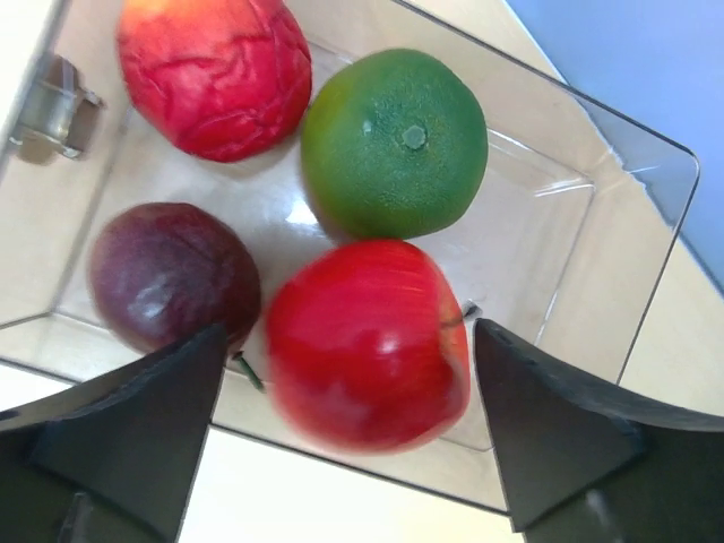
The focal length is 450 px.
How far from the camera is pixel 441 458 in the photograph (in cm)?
22.8

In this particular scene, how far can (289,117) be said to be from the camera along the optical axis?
157 millimetres

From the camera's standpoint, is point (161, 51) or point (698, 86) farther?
point (698, 86)

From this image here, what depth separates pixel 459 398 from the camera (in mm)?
135

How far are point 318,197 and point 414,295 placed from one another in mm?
61

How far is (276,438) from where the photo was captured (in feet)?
0.693

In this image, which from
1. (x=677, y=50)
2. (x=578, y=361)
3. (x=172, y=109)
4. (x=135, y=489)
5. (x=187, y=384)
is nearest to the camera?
(x=135, y=489)

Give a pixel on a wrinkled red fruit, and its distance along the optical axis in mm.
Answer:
[215, 74], 136 mm

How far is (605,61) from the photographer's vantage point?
0.744 feet

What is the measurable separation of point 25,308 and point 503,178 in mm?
227

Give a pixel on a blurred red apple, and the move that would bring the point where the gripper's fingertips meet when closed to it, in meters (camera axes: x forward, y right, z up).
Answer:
[368,345], offset (-0.022, 0.006, -0.001)

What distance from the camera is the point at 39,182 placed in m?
0.185

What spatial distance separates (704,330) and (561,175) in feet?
0.417

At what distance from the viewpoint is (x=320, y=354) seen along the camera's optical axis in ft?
0.431

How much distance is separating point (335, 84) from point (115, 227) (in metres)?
0.091

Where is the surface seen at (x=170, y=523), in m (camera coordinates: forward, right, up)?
(0.107, -0.047, -0.060)

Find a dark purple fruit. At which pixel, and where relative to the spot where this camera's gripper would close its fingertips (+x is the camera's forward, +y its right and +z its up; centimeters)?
[170, 277], offset (-0.3, -5.8, 1.8)

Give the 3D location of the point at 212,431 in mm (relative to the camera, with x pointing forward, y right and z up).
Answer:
(206, -70, -73)

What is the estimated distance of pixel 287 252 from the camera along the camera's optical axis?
0.208m

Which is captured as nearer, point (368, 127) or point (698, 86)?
point (368, 127)

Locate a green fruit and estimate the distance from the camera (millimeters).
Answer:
(394, 141), 153 millimeters
